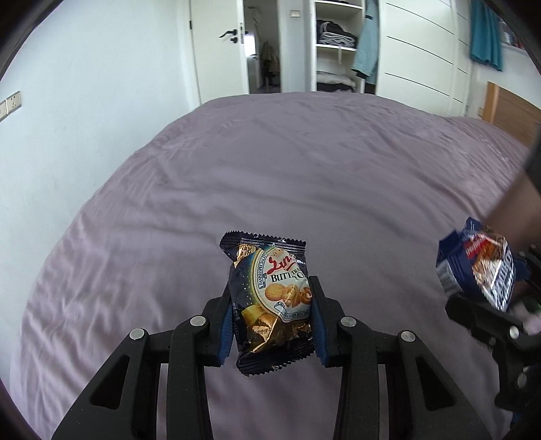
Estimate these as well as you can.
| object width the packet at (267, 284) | 1.3 inches |
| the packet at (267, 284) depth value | 3.2 inches |
